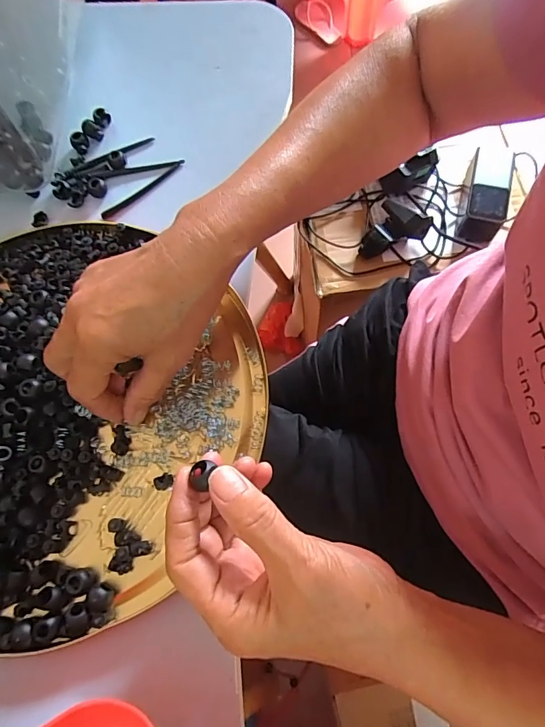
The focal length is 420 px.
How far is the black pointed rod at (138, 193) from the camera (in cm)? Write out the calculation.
Endpoints: (101, 219), (183, 162)
Real size ≈ 8.8 cm
Size in the image = sqrt((183 - 101)^2 + (219 - 162)^2) = 100 px
Distance from the camera = focal length * real size / size in the image = 420 * 8.8 / 100 = 37.0 cm
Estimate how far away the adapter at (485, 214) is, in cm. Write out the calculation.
Endpoints: (493, 185), (471, 245)
Real size ≈ 9.0 cm
Size in the image = sqrt((493 - 471)^2 + (245 - 185)^2) = 64 px
Distance from the camera = focal length * real size / size in the image = 420 * 9.0 / 64 = 59.1 cm
